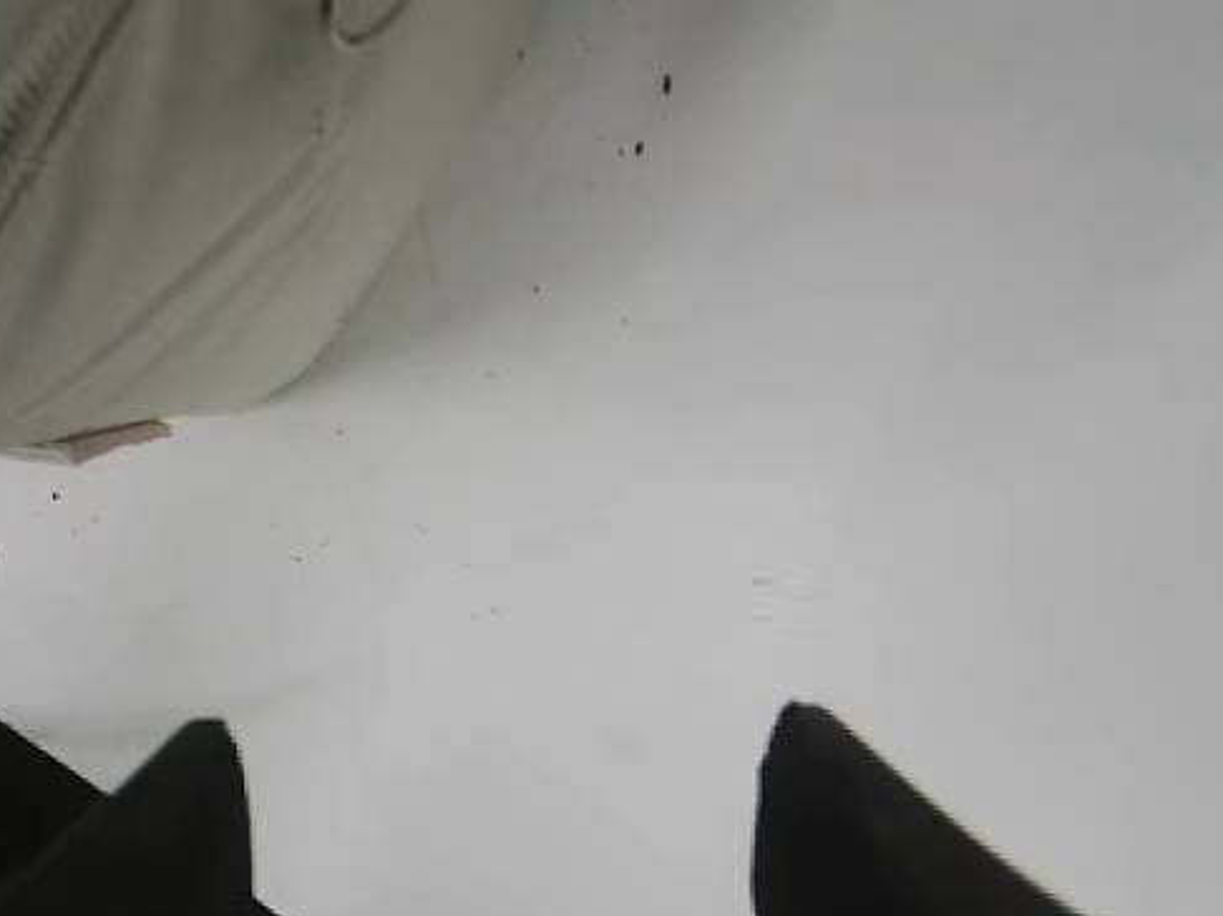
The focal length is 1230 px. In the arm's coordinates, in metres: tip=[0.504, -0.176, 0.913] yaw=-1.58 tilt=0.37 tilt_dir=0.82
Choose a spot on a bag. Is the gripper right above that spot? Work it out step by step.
Bag: at (36, 227)
Spot straight below the gripper: (668, 577)
Gap right in the picture ~ -0.060 m
Gap up in the picture ~ 0.058 m
Picture right, in the arm's axes = (cos(yaw), sin(yaw)) = (cos(-1.58), sin(-1.58)) = (-0.009, -1.000)
Picture up, in the arm's axes = (-sin(yaw), cos(yaw)) = (1.000, -0.009)
Move = gap right * picture right + gap up * picture up = -0.060 * (-0.009, -1.000) + 0.058 * (1.000, -0.009) = (0.059, 0.059) m
New position = tip + move = (0.504, -0.176) + (0.059, 0.059) = (0.563, -0.117) m
Length of the move = sqrt(0.059**2 + 0.059**2) = 0.083 m
Lined up (within 0.02 m)? 0.083 >= 0.02, so no
